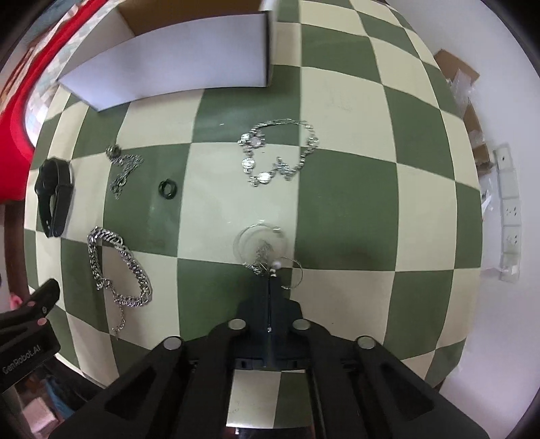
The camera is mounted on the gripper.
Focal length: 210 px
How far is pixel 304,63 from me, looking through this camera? Approximately 13.1 cm.
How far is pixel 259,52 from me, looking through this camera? Approximately 10.1 cm.
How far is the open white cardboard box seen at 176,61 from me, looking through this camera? Approximately 10.3 cm.
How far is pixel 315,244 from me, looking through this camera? Approximately 12.7 cm.
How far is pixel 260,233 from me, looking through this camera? Approximately 12.7 cm.
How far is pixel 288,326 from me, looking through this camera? Approximately 8.3 cm.
